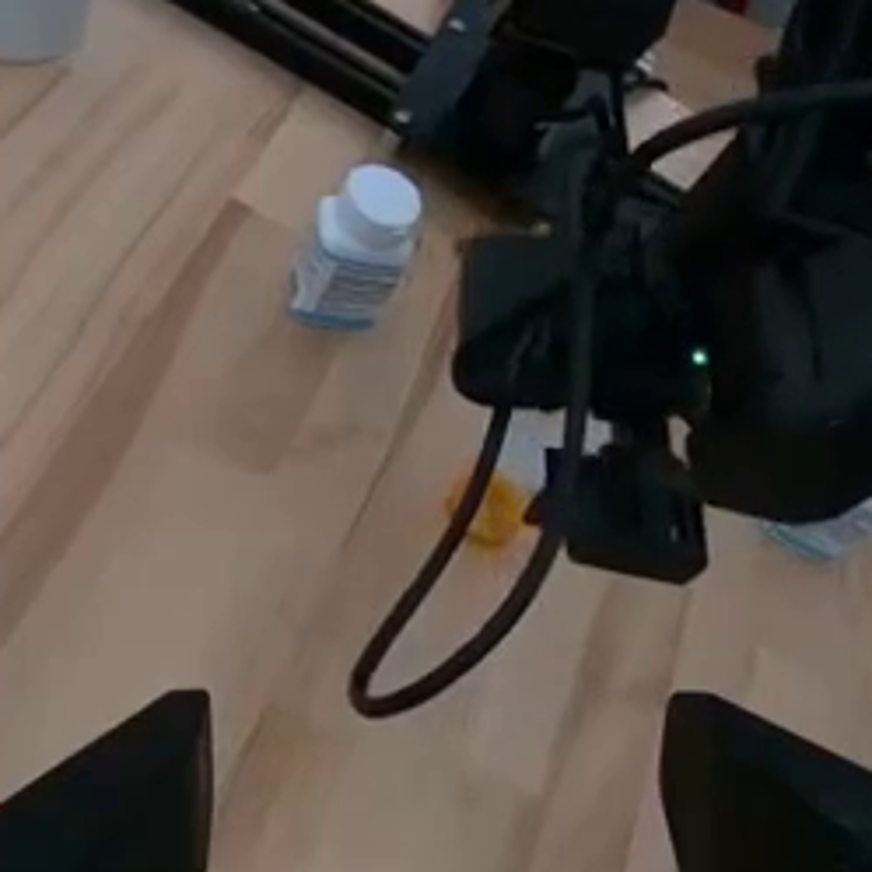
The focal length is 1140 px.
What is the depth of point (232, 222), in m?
0.623
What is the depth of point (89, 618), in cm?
49.5
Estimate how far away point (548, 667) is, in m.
0.567
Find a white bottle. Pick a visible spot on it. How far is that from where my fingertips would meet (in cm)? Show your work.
Where the fingertips would meet: pixel (455, 755), depth: about 11.0 cm
White bottle: pixel (355, 253), depth: about 55.9 cm
Forward = object depth - fingertip depth = 55.9 - 11.0 = 44.9 cm
Right of the fingertips: about -0.8 cm
Down from the fingertips: about -16.8 cm
Straight-line distance = sqrt(forward^2 + right^2 + down^2) = sqrt(44.9^2 + (-0.8)^2 + (-16.8)^2) = 47.9 cm
